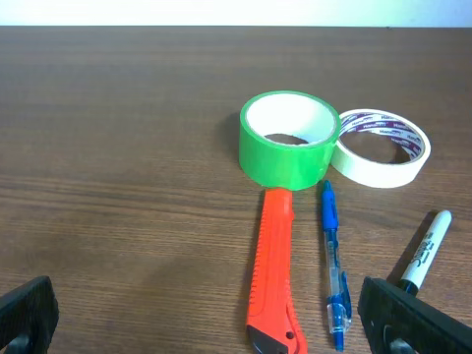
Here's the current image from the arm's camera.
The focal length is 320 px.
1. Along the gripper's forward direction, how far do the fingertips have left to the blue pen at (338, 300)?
90 millimeters
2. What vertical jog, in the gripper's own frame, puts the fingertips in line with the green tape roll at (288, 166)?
34 millimeters down
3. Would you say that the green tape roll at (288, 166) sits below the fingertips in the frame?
no
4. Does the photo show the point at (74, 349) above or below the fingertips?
below
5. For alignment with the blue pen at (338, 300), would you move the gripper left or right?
right
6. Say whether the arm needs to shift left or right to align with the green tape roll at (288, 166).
right
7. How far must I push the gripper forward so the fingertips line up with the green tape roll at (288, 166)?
179 millimeters
